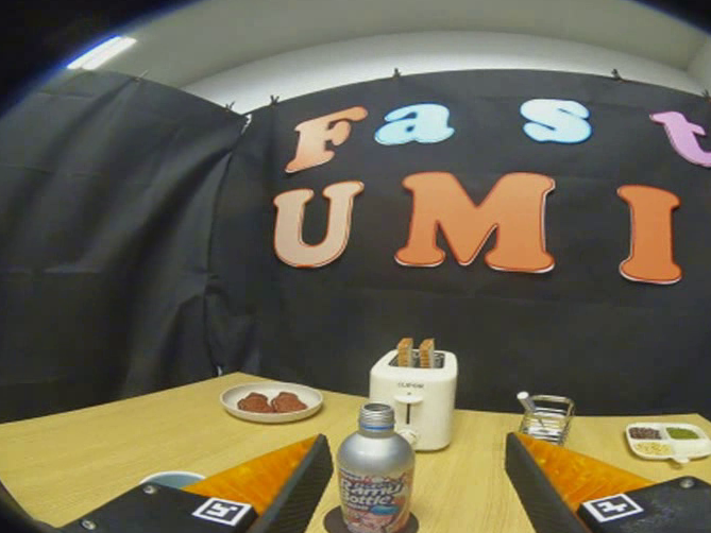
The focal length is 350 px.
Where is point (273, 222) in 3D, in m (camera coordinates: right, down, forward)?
(-0.280, -0.177, 1.159)

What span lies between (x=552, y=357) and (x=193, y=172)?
1.297 meters

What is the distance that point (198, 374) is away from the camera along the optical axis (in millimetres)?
1033

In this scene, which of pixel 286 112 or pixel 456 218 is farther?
pixel 286 112

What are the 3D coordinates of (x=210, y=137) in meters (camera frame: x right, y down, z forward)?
(-0.571, -0.589, 1.184)

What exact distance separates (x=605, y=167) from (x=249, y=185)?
1137 millimetres

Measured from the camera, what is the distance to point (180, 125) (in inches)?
41.34

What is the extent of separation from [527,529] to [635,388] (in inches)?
23.85

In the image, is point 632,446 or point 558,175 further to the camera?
point 558,175

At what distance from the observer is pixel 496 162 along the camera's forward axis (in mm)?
831

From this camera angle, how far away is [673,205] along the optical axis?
1.954 feet

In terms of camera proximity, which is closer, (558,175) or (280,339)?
(558,175)

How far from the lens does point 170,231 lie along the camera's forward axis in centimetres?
103.9

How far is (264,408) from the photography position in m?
0.641

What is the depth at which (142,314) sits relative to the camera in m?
0.911

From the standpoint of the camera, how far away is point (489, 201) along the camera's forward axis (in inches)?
32.54

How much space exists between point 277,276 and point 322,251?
19.3cm

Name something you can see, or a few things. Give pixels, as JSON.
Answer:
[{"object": "cup", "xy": [170, 479]}]
